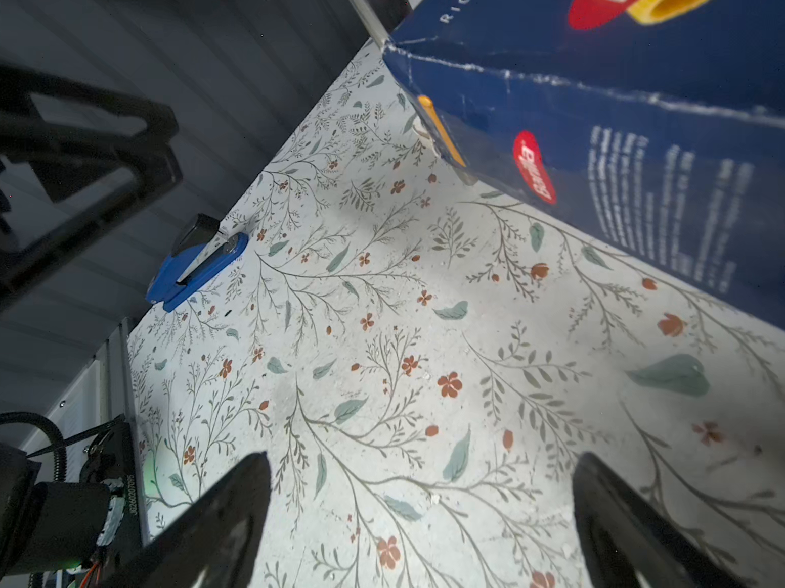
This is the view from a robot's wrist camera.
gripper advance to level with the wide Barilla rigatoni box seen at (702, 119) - 0.8 inches
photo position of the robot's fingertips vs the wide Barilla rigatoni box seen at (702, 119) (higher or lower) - lower
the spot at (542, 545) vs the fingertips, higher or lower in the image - lower
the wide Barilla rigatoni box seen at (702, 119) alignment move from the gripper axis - right by 2.5 inches, up by 3.3 inches
